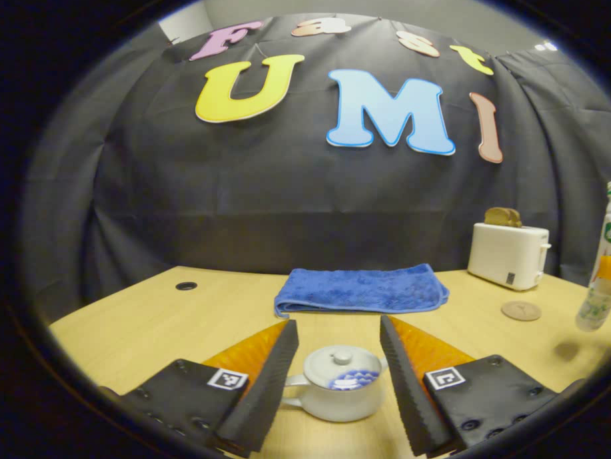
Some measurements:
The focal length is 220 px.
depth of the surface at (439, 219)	531 millimeters
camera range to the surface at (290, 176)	544 millimeters
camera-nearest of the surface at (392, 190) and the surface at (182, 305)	the surface at (182, 305)
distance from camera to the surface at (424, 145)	507 millimeters
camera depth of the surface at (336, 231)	555 millimeters
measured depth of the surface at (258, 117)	531 millimeters
